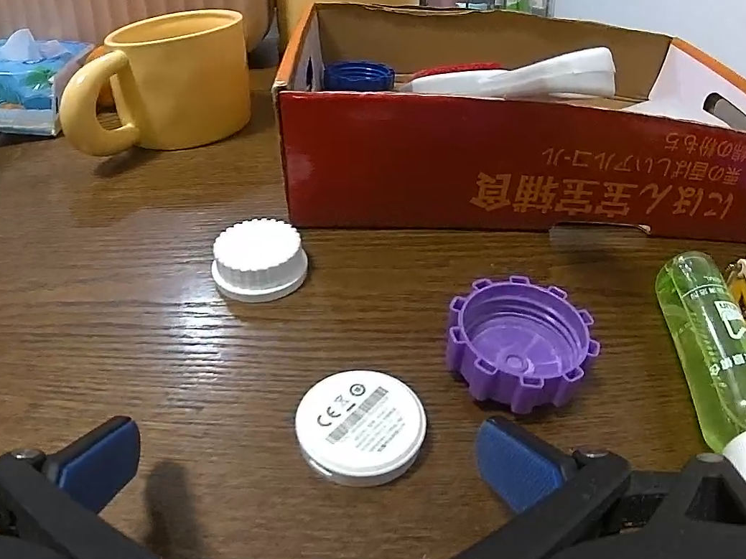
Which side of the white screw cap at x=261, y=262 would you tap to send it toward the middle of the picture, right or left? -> Left.
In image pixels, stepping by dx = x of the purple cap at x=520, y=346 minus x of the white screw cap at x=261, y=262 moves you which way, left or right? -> Right.
